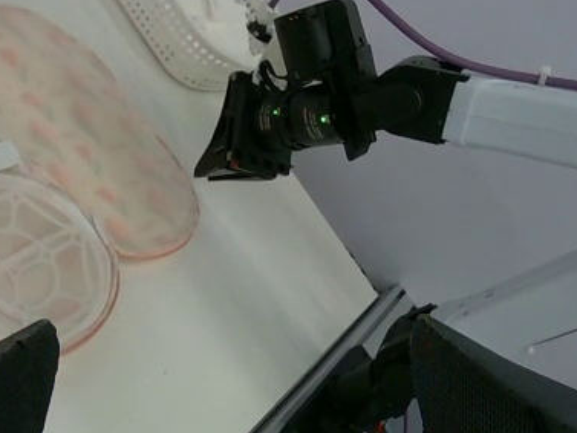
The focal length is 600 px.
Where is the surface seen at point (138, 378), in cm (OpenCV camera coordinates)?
(-12.7, 13.8, 49.2)

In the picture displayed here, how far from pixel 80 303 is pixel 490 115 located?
353 millimetres

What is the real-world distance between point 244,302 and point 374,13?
18.17 inches

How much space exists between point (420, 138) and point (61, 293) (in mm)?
316

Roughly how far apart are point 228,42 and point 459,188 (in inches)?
14.81

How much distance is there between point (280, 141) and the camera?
57.7 cm

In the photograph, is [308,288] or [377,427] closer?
[377,427]

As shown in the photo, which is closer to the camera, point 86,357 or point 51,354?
point 51,354

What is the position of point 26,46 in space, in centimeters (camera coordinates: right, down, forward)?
(-27.0, -17.5, 60.5)

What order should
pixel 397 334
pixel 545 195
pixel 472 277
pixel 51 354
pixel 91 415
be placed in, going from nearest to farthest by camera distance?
pixel 51 354, pixel 91 415, pixel 397 334, pixel 545 195, pixel 472 277

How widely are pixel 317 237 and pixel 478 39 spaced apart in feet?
1.077

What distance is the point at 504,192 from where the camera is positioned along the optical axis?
834 millimetres

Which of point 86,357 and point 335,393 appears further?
point 335,393

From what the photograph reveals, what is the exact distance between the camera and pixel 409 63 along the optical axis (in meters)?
0.489

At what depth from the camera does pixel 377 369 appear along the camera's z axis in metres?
0.607

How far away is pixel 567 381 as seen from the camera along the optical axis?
2.798ft

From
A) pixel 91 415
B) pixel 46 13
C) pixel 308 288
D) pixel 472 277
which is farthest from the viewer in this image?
pixel 472 277

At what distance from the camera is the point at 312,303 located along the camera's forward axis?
0.745 meters

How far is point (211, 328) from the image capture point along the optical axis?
1.936ft

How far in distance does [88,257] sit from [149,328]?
86 millimetres

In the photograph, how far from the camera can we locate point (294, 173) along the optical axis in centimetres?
95.9

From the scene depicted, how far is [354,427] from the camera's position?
627 mm

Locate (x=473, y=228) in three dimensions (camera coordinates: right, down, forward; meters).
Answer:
(0.258, 0.019, 0.867)
